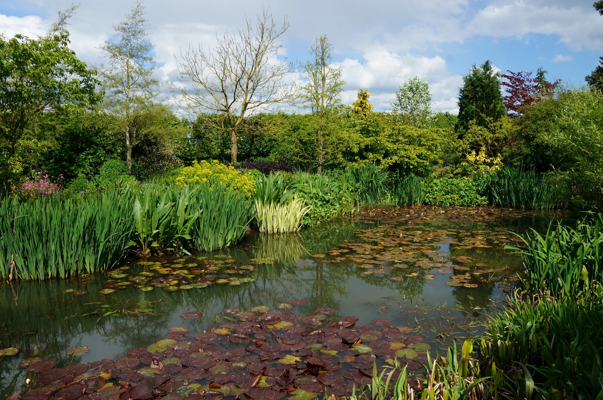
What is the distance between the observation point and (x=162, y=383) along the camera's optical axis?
8.79 feet

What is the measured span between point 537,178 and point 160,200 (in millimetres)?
10978

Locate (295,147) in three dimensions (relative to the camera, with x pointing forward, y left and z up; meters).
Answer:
(13.99, 0.22, 1.92)

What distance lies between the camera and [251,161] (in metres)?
17.6

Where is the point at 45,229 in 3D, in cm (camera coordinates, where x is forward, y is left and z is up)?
(462, 309, -35)

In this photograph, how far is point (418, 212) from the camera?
1086 cm

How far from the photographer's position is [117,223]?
5309 mm

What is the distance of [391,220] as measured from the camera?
31.7 ft

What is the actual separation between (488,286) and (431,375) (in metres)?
3.18

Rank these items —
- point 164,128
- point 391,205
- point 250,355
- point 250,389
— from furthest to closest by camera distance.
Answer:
point 164,128
point 391,205
point 250,355
point 250,389

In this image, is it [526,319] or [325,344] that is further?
[325,344]

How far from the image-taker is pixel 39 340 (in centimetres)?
339

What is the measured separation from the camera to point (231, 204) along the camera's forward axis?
6754 mm

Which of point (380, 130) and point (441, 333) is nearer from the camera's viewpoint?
point (441, 333)

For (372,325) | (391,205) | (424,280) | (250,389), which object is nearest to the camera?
(250,389)

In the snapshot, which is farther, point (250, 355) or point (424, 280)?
point (424, 280)

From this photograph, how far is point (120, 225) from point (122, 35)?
1341 cm

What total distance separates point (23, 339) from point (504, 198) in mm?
12497

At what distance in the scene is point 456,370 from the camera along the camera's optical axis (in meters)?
2.26

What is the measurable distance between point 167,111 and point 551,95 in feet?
50.2

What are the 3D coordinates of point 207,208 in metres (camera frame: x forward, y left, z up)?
(6.38, 1.56, -0.15)

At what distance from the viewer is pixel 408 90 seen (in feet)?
91.2

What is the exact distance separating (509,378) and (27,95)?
10.3 m
